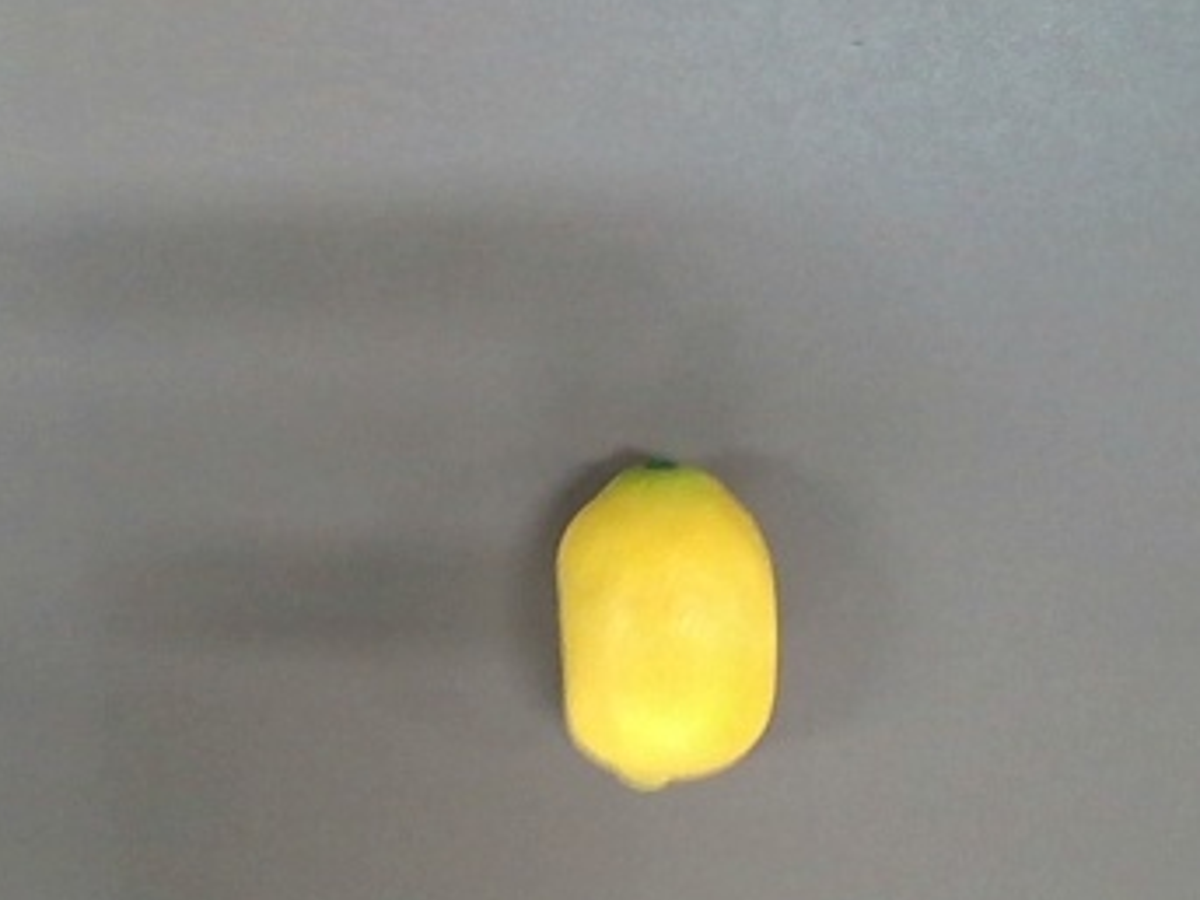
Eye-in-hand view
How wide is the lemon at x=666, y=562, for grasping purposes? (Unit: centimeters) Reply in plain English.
Side to side, the width of the lemon at x=666, y=562 is about 6 centimeters.
